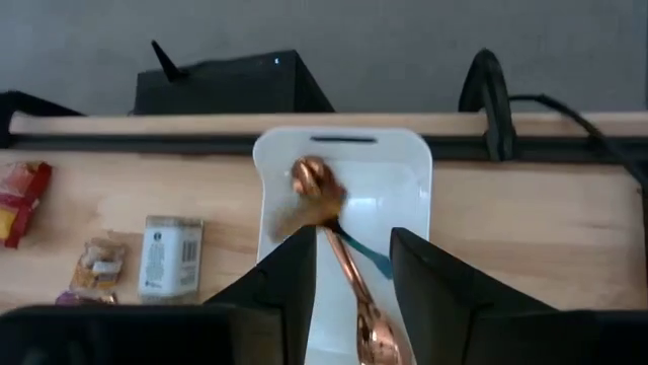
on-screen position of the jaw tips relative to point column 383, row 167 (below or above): Below.
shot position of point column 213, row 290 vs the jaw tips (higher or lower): Lower.
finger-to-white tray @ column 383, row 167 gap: 212mm.
